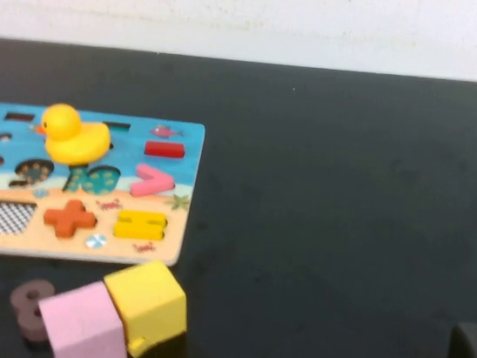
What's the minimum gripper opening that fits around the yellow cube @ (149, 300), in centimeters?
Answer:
Approx. 3.6 cm
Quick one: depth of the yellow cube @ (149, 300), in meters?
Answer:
Approx. 0.282 m
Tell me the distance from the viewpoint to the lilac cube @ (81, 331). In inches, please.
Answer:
Approx. 10.4 in
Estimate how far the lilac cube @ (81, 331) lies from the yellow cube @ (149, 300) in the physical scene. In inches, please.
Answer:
Approx. 1.4 in
